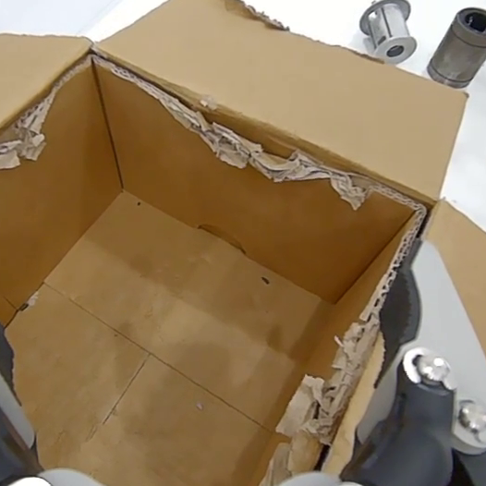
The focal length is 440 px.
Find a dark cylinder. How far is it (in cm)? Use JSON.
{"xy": [473, 32], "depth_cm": 43.9}
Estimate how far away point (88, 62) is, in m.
0.292
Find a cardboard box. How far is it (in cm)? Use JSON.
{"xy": [186, 212], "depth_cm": 38.5}
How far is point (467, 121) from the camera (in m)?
0.470
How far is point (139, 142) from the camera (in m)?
0.339
